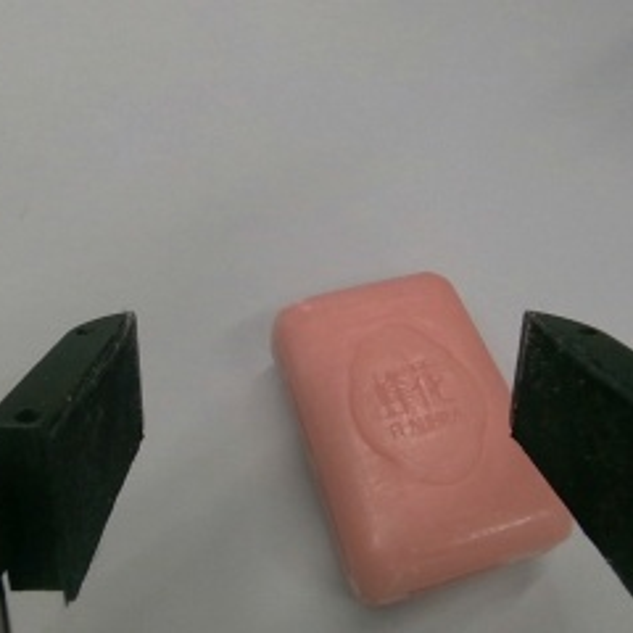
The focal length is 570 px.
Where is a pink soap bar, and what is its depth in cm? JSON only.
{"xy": [447, 507], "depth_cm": 12.5}
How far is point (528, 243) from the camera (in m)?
0.20
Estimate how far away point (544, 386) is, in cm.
9.1
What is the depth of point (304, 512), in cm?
15.1
